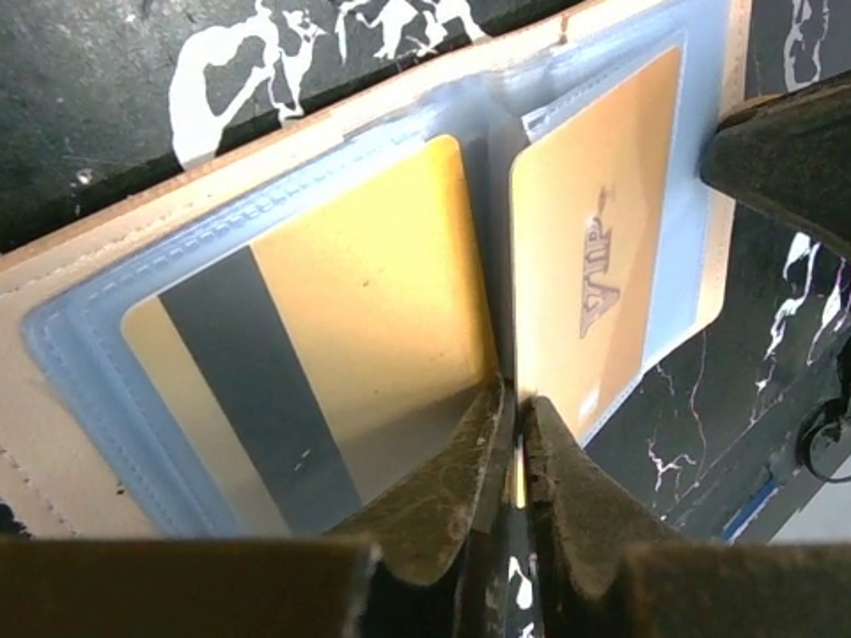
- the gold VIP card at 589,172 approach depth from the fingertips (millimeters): 27
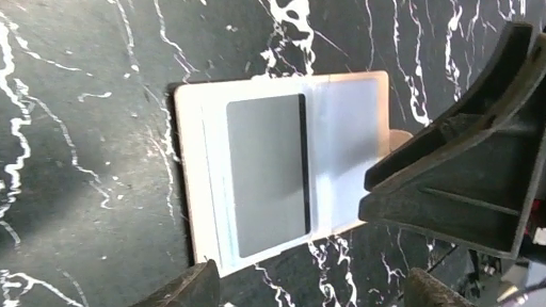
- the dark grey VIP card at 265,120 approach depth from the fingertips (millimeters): 115
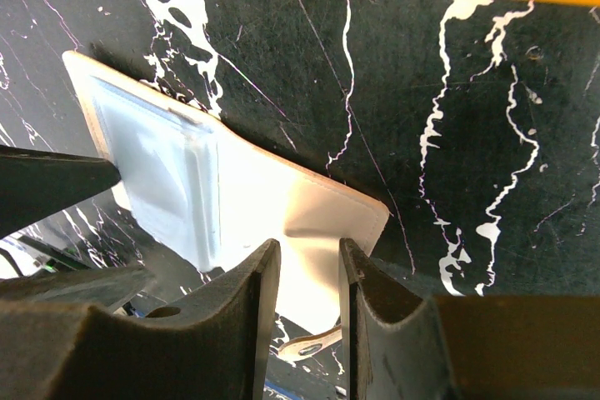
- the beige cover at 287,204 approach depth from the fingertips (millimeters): 14
